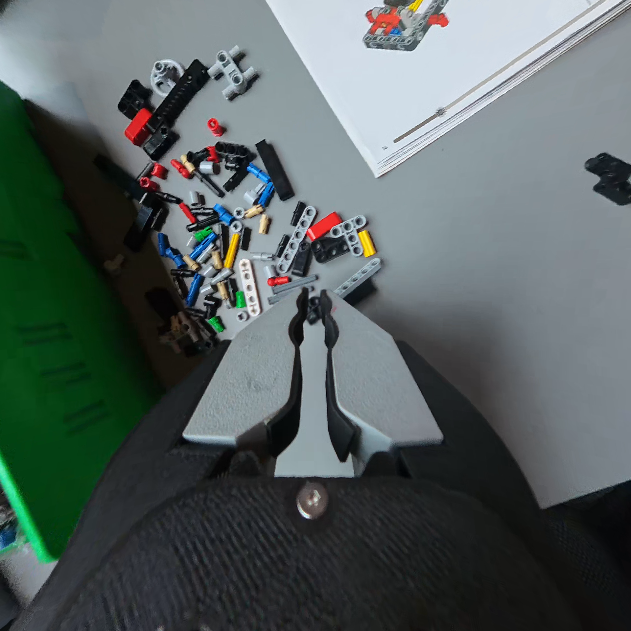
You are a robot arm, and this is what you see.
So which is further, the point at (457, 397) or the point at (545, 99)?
The point at (545, 99)
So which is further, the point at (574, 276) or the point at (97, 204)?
The point at (97, 204)
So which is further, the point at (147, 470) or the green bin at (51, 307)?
The green bin at (51, 307)
